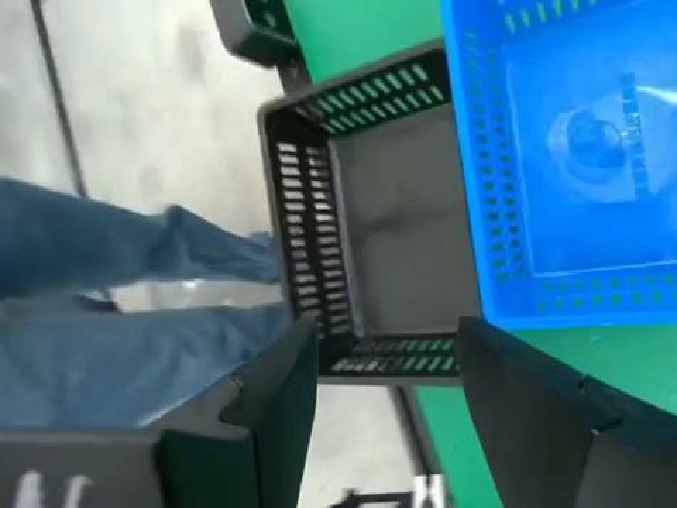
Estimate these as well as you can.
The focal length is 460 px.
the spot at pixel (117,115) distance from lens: 179 centimeters
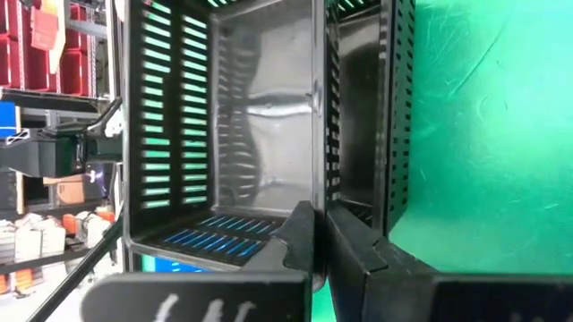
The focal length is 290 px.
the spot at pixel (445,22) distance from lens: 17 centimeters
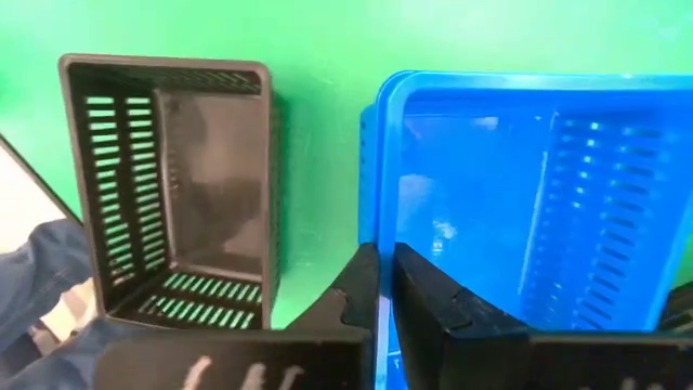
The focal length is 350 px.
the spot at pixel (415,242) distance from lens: 18 centimeters
